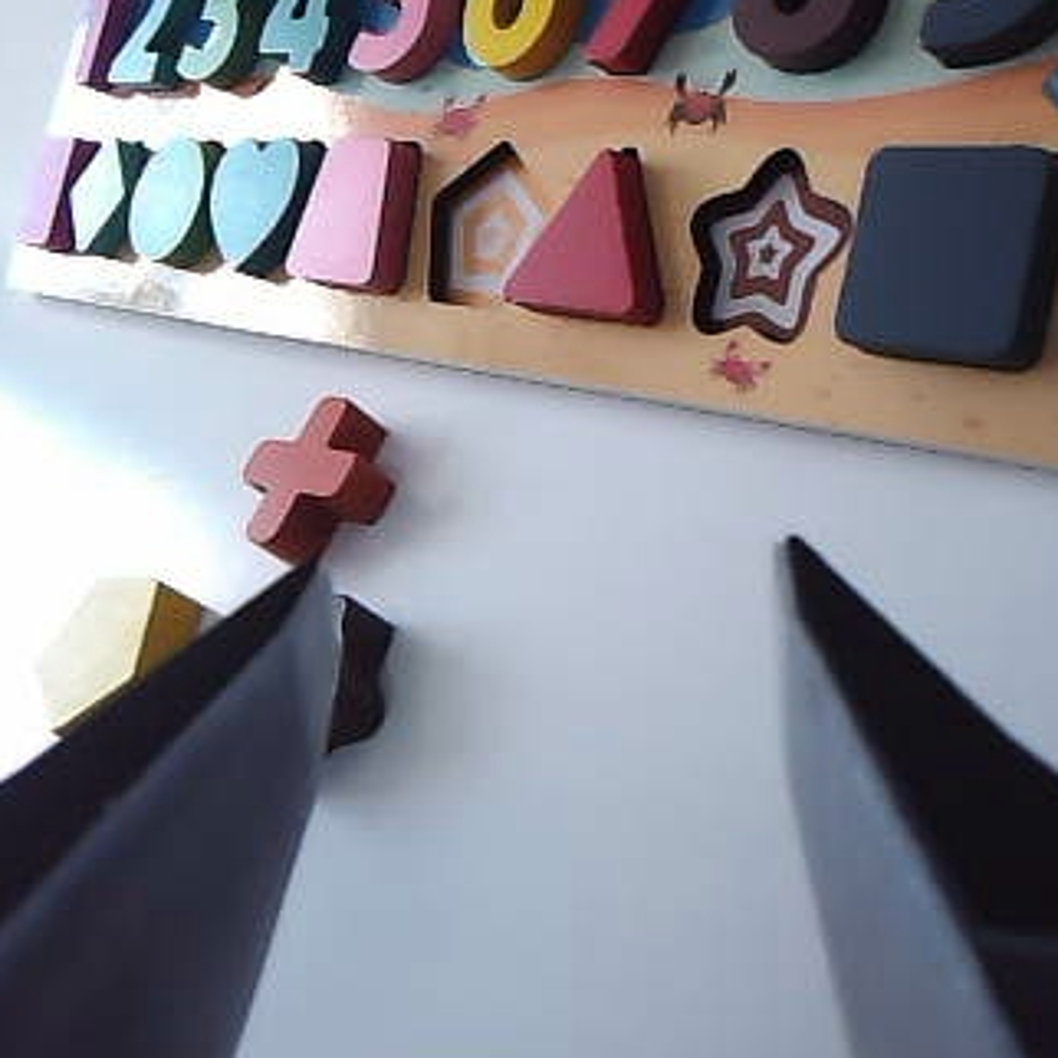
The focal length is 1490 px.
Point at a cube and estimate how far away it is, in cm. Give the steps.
Location: (954, 254)
Opposite edges: (934, 363), (979, 144)
Apparent size = √((979 − 934)² + (363 − 144)²) = 224 px
True size ≈ 3.4 cm
Distance from the camera = focal length × true size ÷ apparent size = 1490 × 3.4 ÷ 224 = 22.6 cm
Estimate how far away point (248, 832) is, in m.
0.107
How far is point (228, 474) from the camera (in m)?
0.328
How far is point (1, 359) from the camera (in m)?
0.420
